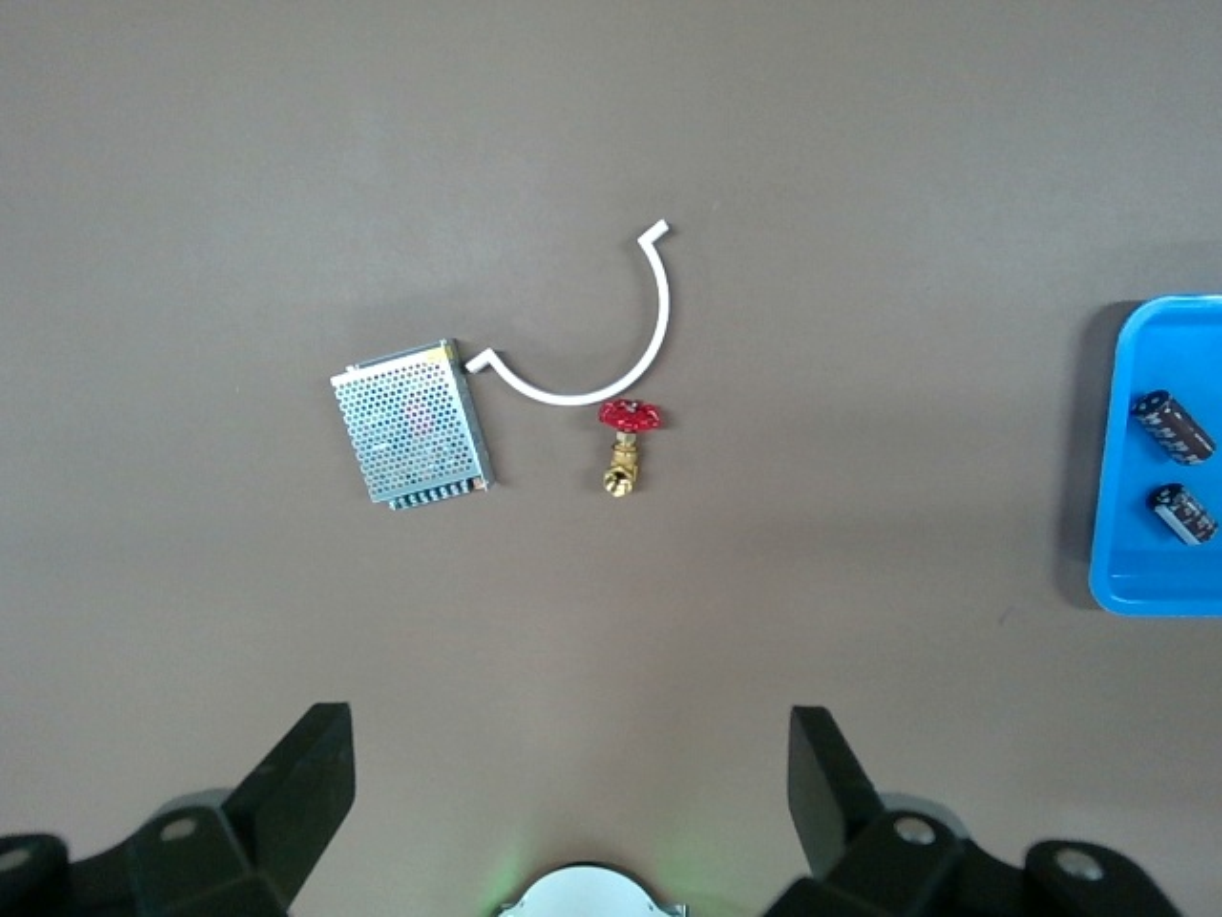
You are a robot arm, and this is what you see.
(1) To slide the dark electrolytic capacitor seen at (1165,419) away from the centre of the photo, which side of it should you push on, right or left?
Solution: Left
(2) Would moving the red-handled brass valve a bit to the right, as the camera sees it, bring it sideways closer to the dark electrolytic capacitor?
Solution: Yes
(3) Is it false that the perforated metal box seen at (405,402) sits left of the photo's centre?
Solution: No
